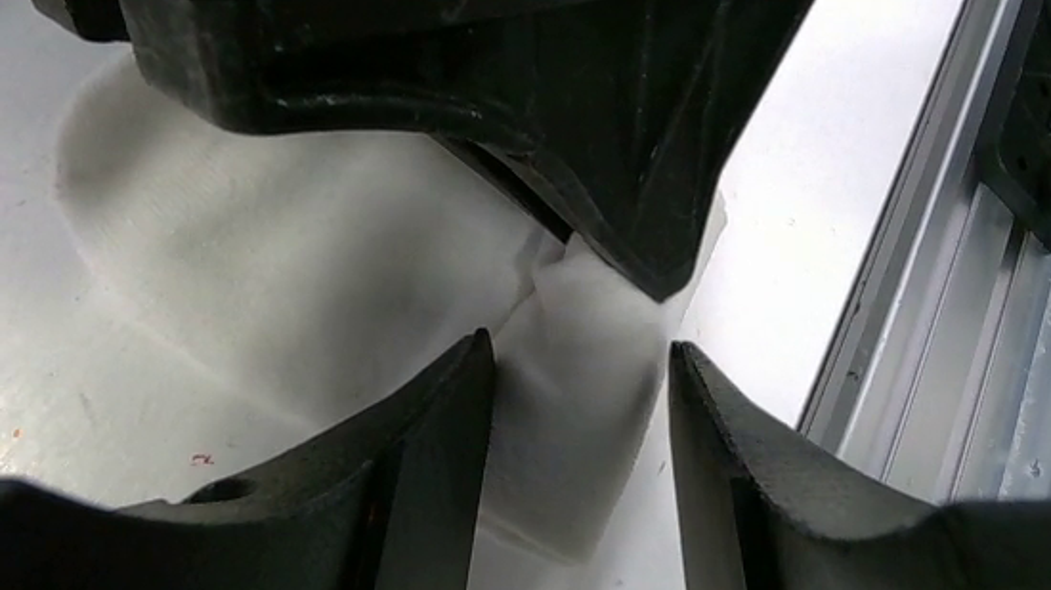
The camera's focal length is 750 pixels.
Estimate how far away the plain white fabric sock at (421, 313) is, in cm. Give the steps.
Real size ≈ 12.8 cm
Endpoints: (62, 132), (644, 425)
Size in pixels = √((644 − 62)² + (425 − 132)²) = 652 px
Distance from the camera = focal length × real size / size in pixels = 750 × 12.8 / 652 = 14.7 cm
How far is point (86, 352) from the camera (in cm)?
13.4
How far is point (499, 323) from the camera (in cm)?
17.4
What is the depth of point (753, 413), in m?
0.103
